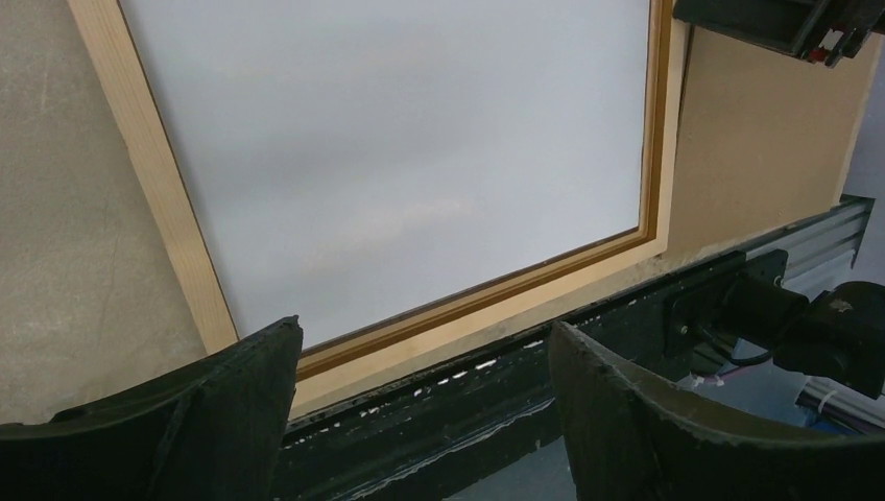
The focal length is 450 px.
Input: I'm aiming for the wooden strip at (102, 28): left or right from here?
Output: left
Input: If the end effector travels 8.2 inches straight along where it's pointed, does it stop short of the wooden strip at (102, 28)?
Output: no
